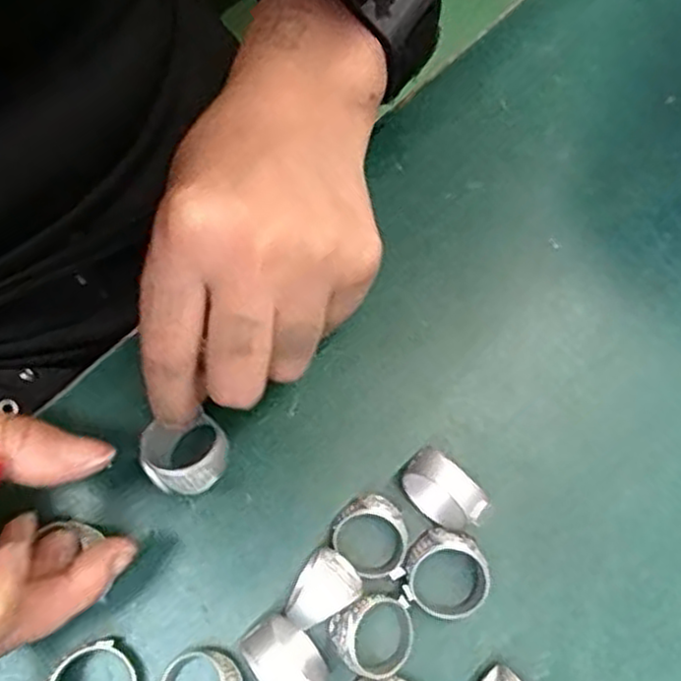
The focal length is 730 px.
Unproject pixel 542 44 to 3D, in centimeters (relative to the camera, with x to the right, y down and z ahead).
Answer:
(8.3, -12.1, 30.0)

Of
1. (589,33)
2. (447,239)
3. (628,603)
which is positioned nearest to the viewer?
(628,603)

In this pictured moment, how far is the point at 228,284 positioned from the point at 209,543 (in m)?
0.099

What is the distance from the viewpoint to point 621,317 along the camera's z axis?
27.2 centimetres

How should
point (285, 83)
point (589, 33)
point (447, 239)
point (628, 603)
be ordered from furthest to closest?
point (589, 33)
point (447, 239)
point (628, 603)
point (285, 83)

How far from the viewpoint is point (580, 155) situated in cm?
28.9

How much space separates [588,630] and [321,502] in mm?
97

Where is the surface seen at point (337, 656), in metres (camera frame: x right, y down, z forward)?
(-0.001, 0.100, 0.231)

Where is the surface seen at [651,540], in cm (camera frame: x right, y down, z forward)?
(10.6, 6.8, 24.9)

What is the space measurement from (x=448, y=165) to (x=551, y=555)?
0.148 m

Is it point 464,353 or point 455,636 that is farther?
point 464,353

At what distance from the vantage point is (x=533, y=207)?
0.928 ft

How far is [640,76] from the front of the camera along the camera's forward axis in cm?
29.9

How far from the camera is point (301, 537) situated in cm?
24.3

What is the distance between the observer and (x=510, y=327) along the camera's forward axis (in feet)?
0.880

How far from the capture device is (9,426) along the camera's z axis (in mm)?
190

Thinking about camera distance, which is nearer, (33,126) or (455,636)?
(455,636)

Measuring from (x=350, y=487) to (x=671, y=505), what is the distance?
11.2 cm

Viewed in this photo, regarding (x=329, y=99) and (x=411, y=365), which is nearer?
(x=329, y=99)

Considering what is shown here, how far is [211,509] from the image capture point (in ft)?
0.800

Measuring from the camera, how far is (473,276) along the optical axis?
27.3 cm

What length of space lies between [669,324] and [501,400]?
72 mm

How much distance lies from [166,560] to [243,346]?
9.1cm
